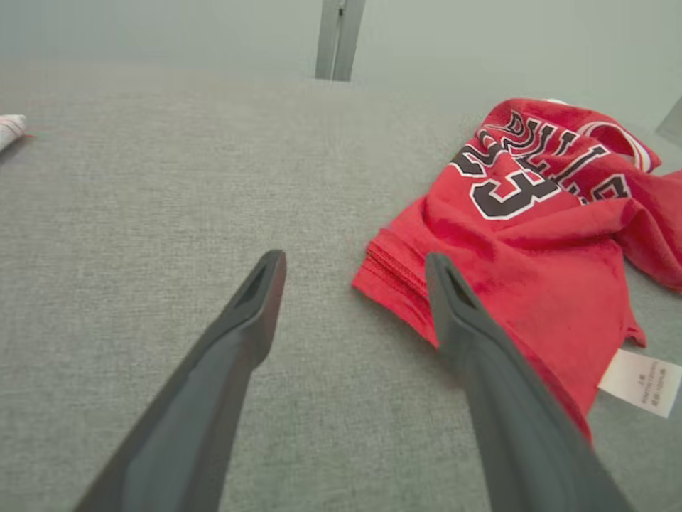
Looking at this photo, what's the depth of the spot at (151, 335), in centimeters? approximately 16 centimeters
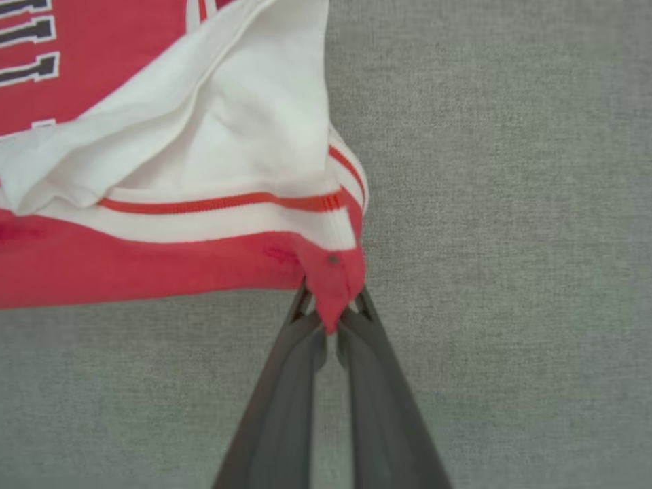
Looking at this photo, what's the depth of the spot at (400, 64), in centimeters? approximately 14 centimeters
